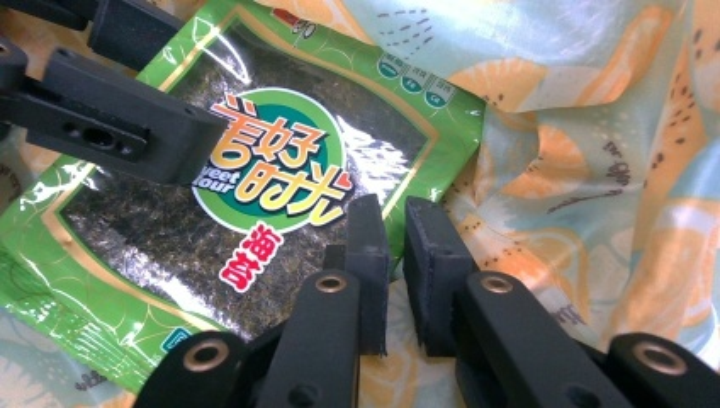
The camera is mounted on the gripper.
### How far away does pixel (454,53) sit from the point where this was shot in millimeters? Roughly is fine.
104 millimeters

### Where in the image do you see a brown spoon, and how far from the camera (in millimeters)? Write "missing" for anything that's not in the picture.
missing

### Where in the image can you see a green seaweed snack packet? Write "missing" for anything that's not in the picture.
(255,179)

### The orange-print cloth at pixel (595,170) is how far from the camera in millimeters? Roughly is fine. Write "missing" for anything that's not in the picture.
105 millimeters

